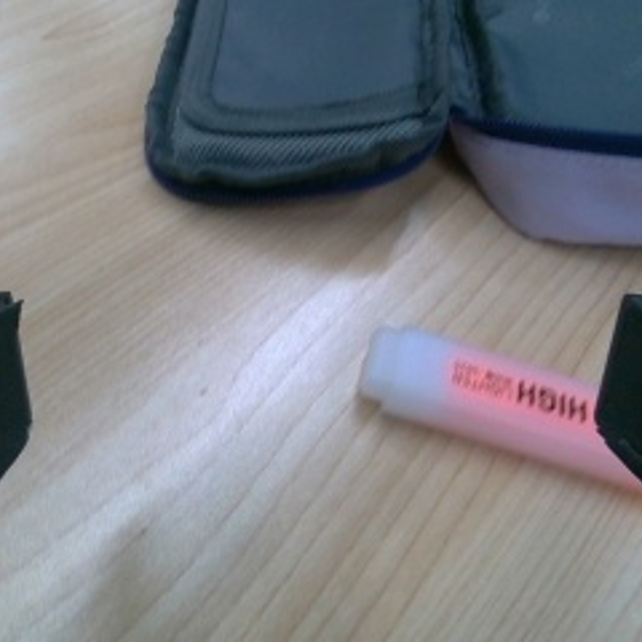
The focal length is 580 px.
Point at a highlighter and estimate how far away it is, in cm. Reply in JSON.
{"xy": [442, 383], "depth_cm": 15.3}
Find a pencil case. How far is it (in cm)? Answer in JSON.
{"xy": [635, 116], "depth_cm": 22.6}
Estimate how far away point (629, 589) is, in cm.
14.4
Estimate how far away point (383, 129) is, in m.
0.180
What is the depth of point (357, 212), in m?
0.200
